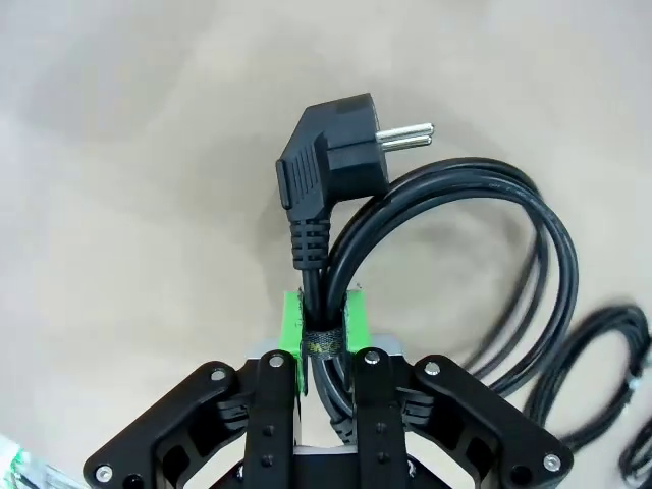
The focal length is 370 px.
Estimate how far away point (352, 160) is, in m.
0.12
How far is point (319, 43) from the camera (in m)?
0.15
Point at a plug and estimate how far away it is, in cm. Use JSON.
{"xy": [331, 162], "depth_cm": 12.4}
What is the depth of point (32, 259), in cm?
16.7
